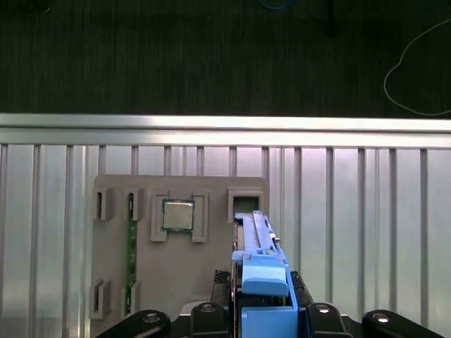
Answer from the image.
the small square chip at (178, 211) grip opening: 3.4 cm
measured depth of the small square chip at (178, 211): 36.8 cm
